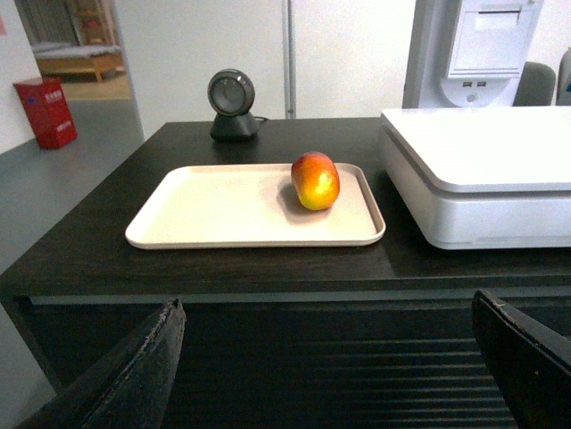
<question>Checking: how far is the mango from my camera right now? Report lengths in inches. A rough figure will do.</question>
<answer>17</answer>
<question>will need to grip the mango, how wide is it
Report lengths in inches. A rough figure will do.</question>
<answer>2</answer>
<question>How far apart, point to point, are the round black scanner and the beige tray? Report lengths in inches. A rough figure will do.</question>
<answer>13</answer>
